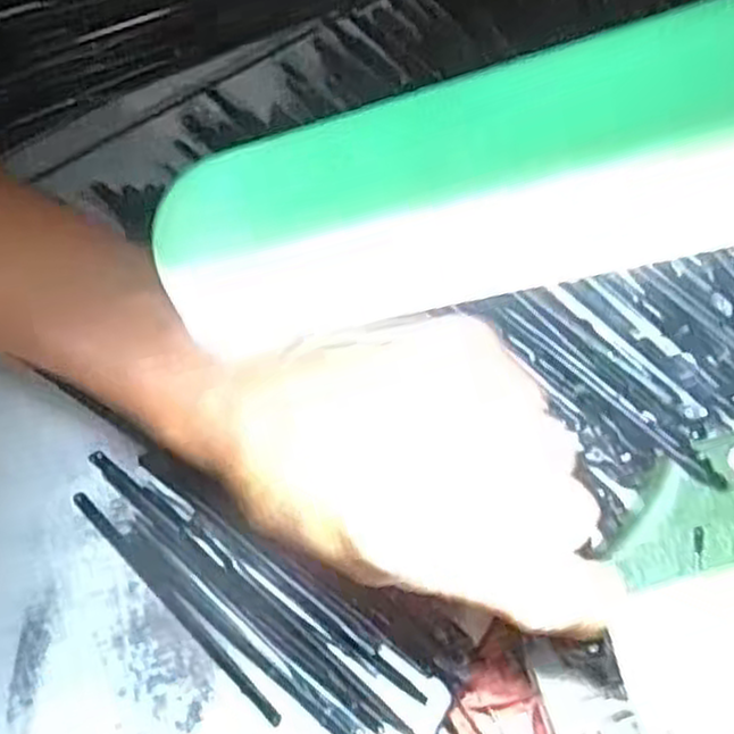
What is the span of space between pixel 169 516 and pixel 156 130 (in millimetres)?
145

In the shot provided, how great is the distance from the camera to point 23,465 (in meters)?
0.29

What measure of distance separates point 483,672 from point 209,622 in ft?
0.30

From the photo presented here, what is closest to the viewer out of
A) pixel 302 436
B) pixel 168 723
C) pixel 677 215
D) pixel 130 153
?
pixel 677 215

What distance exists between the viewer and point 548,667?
0.862 feet

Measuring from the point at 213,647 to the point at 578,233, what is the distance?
0.24 meters

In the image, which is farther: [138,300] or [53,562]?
[53,562]

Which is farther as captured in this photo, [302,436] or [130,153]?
[130,153]

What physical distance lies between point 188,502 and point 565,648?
0.426ft

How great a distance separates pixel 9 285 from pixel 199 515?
101 millimetres

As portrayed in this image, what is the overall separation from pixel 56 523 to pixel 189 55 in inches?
7.05

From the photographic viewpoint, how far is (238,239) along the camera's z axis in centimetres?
9.4

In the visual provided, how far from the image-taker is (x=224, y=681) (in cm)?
28.4

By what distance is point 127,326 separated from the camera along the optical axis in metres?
0.24

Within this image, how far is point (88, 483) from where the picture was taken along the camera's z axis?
29.5 centimetres

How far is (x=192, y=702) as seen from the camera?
0.923ft

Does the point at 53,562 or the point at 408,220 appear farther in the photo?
the point at 53,562

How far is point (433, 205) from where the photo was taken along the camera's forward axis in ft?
0.28

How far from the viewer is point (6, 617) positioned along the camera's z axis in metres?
0.28

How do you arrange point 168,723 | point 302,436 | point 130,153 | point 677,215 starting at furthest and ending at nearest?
1. point 130,153
2. point 168,723
3. point 302,436
4. point 677,215

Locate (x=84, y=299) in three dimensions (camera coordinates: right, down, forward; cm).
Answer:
(-7.9, -1.9, 24.3)

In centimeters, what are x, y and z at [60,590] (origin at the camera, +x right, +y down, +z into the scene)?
(-10.1, 7.4, 28.7)

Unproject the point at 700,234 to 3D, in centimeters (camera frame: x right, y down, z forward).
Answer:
(3.1, -1.2, 8.2)
